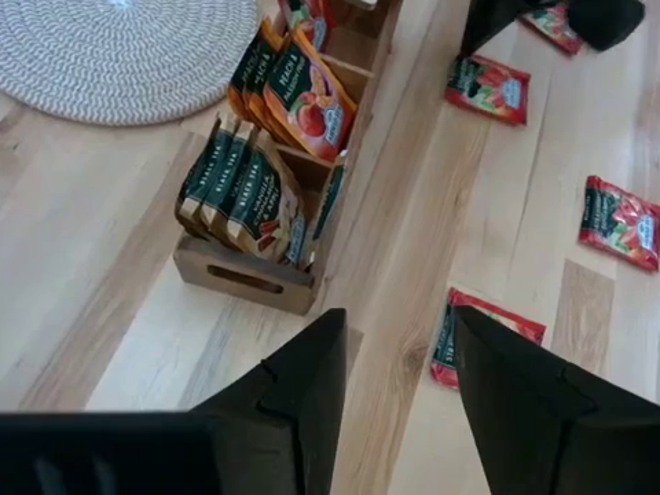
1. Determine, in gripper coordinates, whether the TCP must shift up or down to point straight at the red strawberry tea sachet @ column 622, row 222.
It's down.
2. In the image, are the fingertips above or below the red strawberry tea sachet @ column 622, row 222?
In the image, the fingertips are below the red strawberry tea sachet @ column 622, row 222.
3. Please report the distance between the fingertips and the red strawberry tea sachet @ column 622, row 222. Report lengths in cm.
33.4 cm, roughly.
